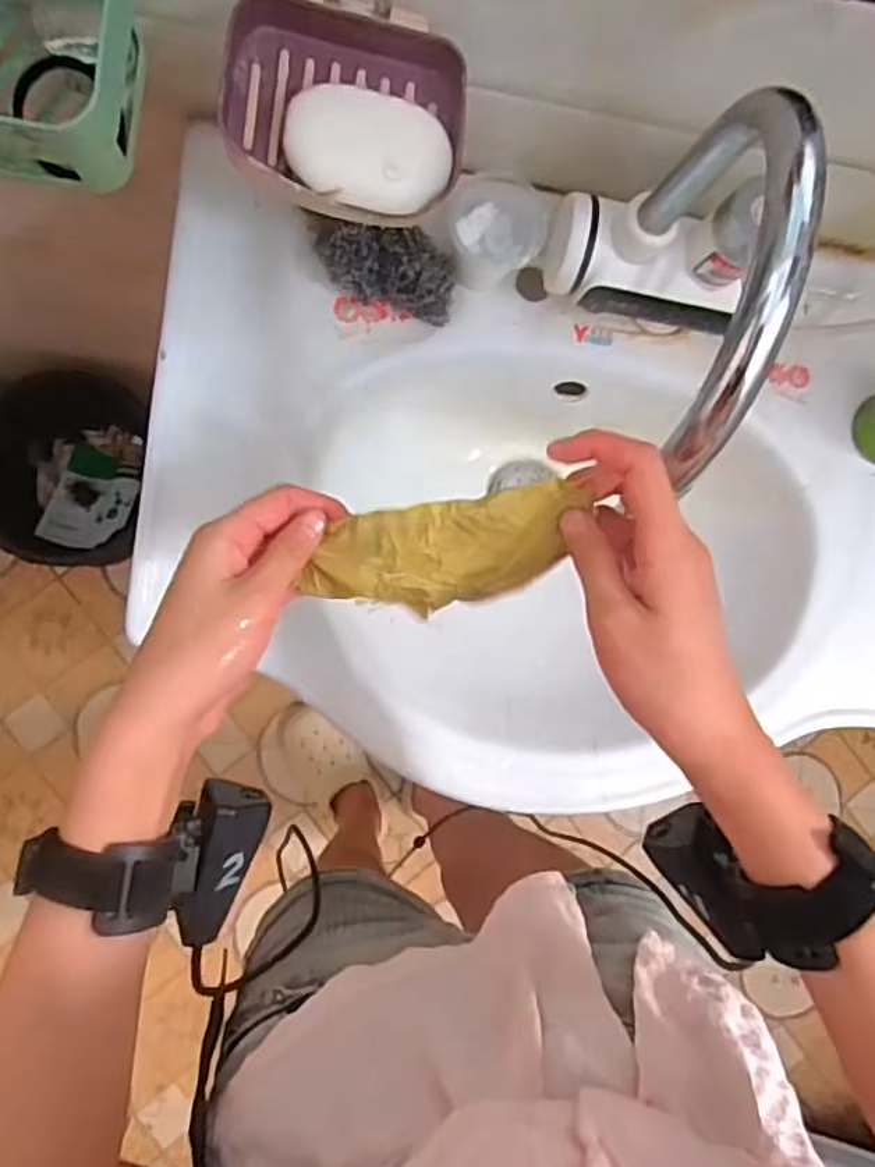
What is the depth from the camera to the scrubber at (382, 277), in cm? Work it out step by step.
Opposite edges: (309, 232), (457, 277)
Physical size parallel to the image plane ≈ 10.9 cm
Size in the image = sqrt((457 - 309)^2 + (277 - 232)^2) = 155 px
Focal length ≈ 770 px
Depth = focal length * physical size / size in the image = 770 * 10.9 / 155 = 54.1 cm
